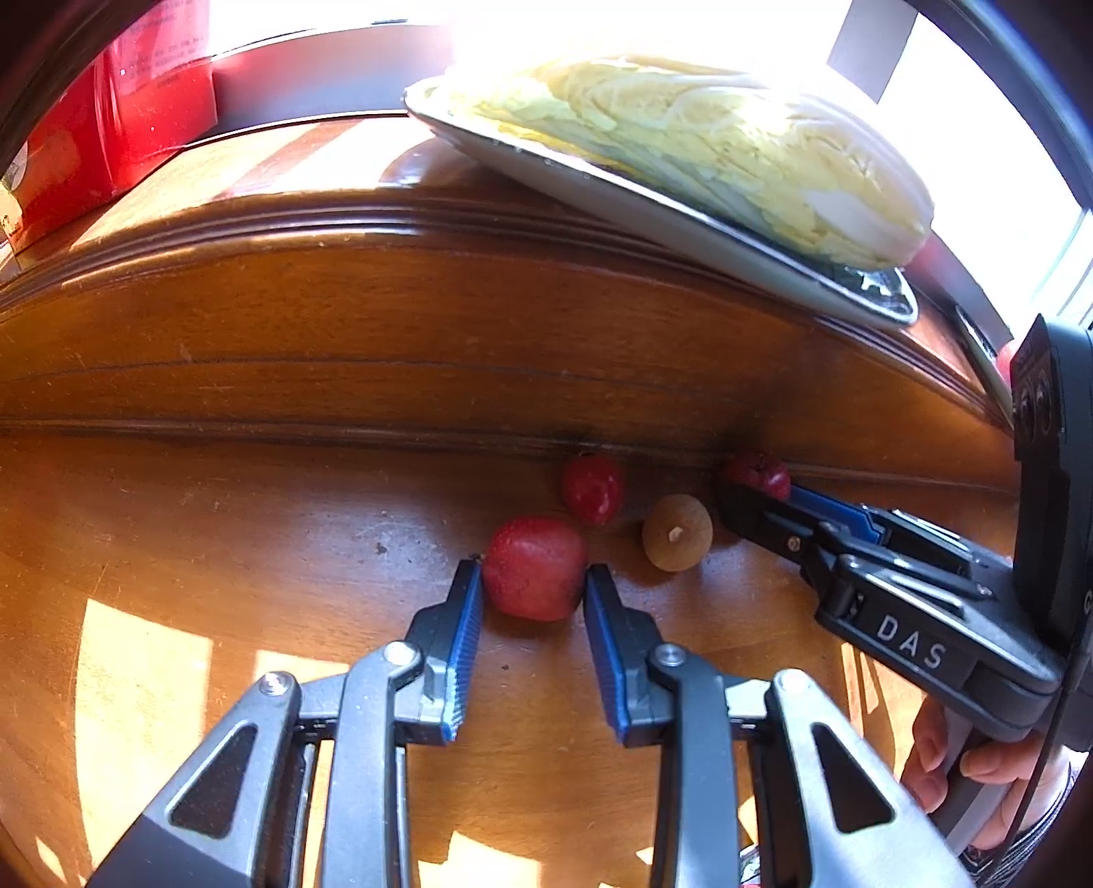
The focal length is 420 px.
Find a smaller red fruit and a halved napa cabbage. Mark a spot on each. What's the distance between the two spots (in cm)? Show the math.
Smaller red fruit: at (593, 489), depth: about 14.7 cm
Halved napa cabbage: at (718, 144), depth: about 6.7 cm
Offset across the image: about 8.4 cm
Depth offset = 14.7 - 6.7 = 8.0 cm
Straight-line distance = sqrt(offset across the image^2 + depth offset^2) = sqrt(8.4^2 + 8.0^2) = 11.6 cm
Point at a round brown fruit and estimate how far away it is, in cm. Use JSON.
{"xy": [677, 533], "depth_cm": 13.9}
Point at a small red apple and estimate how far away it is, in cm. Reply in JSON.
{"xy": [537, 578], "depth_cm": 11.2}
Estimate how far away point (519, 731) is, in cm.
11.5
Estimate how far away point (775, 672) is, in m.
0.137
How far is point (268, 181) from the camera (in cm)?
8.2
